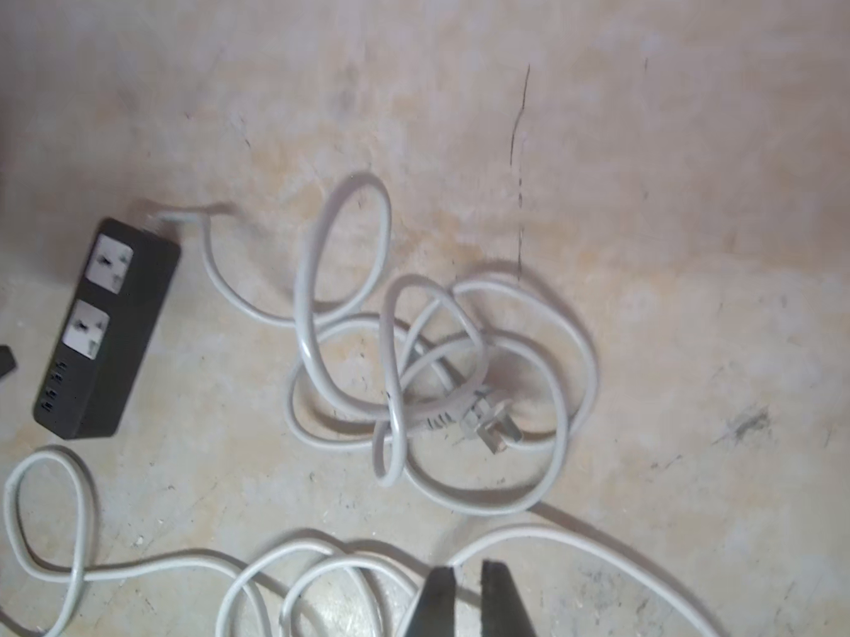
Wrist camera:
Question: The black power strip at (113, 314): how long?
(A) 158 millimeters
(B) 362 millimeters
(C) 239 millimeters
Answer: A

